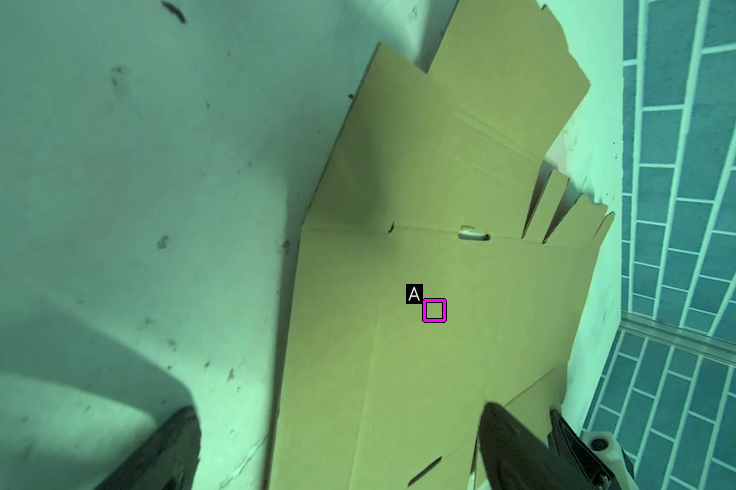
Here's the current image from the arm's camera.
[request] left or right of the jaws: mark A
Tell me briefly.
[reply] right
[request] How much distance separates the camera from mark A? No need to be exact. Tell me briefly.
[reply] It's roughly 17 cm from the lens.
